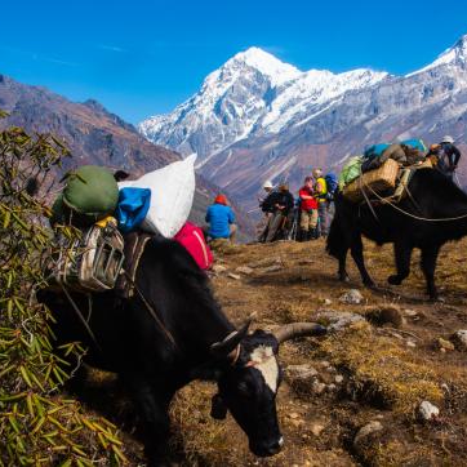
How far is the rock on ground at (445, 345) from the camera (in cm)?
614.8
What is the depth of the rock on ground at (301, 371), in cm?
527.7
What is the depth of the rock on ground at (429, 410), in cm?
439.5
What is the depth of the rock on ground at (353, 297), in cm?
821.9
